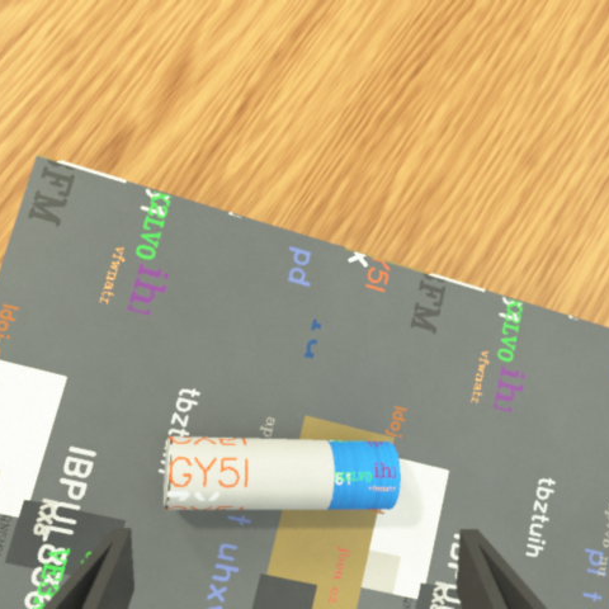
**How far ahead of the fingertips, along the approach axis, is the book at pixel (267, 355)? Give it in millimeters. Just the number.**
83

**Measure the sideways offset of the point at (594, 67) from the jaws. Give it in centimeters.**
right: 12.8

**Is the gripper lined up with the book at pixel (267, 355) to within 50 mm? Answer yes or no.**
yes

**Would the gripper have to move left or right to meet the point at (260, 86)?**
left

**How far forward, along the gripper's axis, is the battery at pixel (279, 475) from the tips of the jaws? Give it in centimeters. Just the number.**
5.2

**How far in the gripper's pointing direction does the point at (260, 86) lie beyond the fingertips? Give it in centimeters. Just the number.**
14.4

